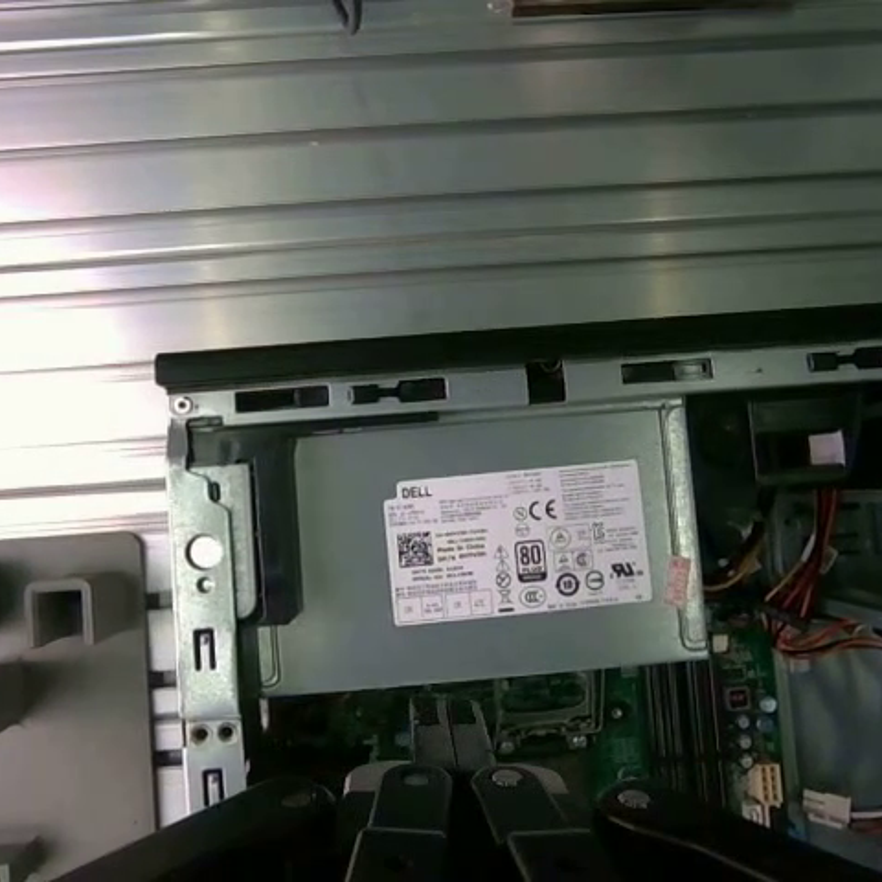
How wide does the hand have to open to take the labelled power supply? Report lengths in m. Return JSON. Answer: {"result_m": 0.089}
longest dimension the labelled power supply
Report lengths in m. Return JSON. Answer: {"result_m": 0.134}
How much distance separates the camera from the grey fixture? Report lengths in m. Return JSON. Answer: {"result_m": 0.359}
Which object has the greater depth, the open computer case or the slatted metal table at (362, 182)? Return JSON. Answer: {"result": "slatted metal table"}
Camera-to-labelled power supply range? Report lengths in m. Return JSON. Answer: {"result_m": 0.216}
